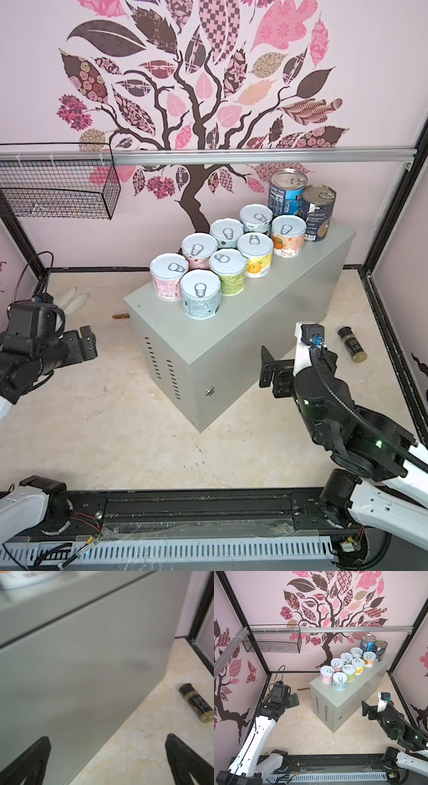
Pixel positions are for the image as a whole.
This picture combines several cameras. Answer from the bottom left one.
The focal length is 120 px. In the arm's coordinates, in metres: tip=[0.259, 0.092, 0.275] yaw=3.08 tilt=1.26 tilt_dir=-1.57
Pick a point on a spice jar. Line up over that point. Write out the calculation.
Spice jar: pixel (198, 703)
Spot straight below the gripper: (127, 780)
Gap right in the image ≈ 0.217 m
Gap up in the image ≈ 0.146 m
Image right, in the arm's axes = (cos(yaw), sin(yaw)) = (cos(3.08), sin(3.08)) = (-0.998, 0.062)
Image up, in the arm's axes = (-sin(yaw), cos(yaw)) = (-0.062, -0.998)
Move = gap right × image right + gap up × image up = 0.217 × (-0.998, 0.062) + 0.146 × (-0.062, -0.998) = (-0.226, -0.132) m
New position = tip + move = (0.259, 0.092) + (-0.226, -0.132) = (0.033, -0.040) m
Distance to move = √((-0.226)² + (-0.132)²) = 0.262 m
Lined up before moving (within 0.02 m)? 0.262 ≥ 0.02, so no
